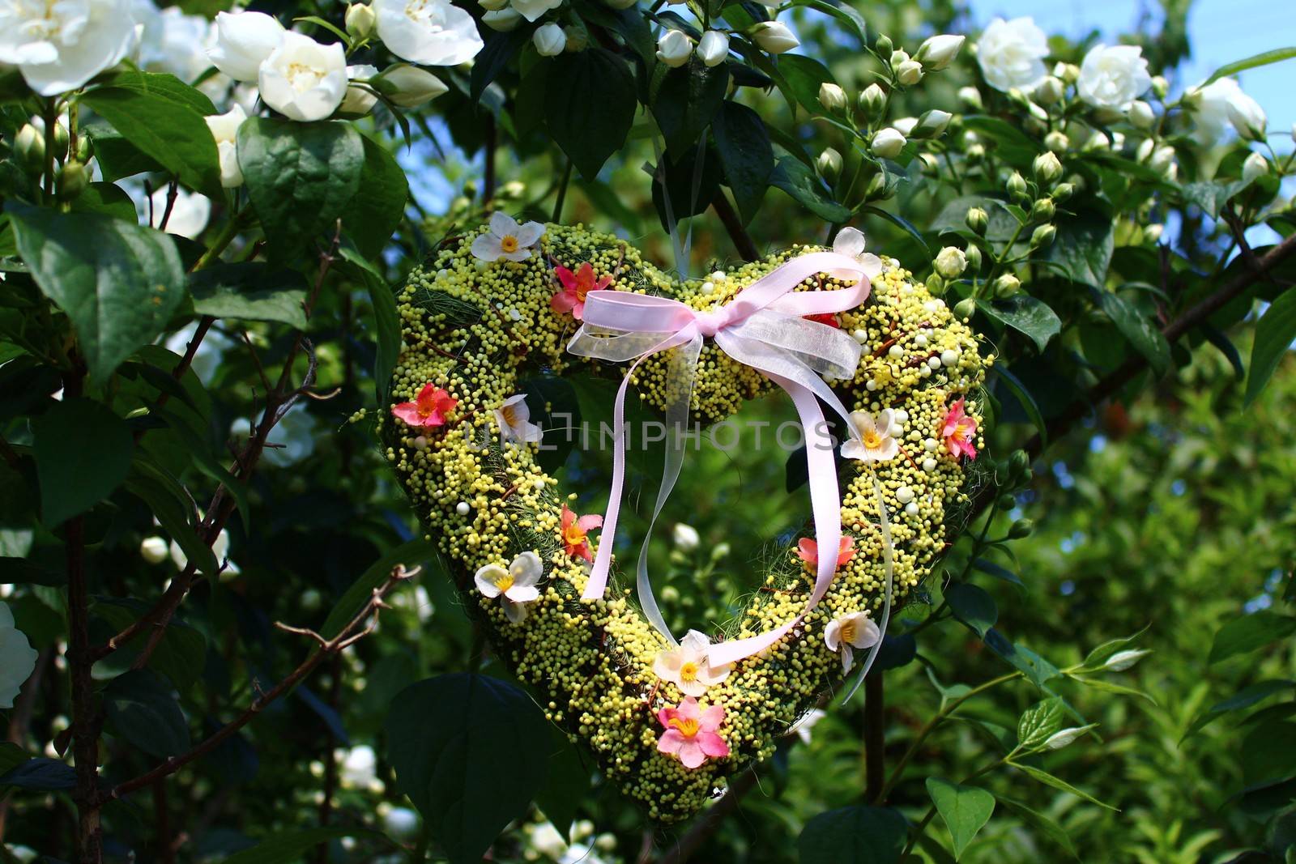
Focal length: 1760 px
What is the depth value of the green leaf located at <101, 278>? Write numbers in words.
sixty-one centimetres

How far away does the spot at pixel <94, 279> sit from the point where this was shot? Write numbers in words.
sixty centimetres

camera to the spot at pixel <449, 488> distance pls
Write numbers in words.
seventy-two centimetres

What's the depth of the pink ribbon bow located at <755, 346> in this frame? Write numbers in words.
seventy-four centimetres

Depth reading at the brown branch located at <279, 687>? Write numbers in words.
seventy centimetres

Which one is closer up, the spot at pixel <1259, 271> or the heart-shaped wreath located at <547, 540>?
the heart-shaped wreath located at <547, 540>

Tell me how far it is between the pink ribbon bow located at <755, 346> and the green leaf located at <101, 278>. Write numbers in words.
twenty-seven centimetres

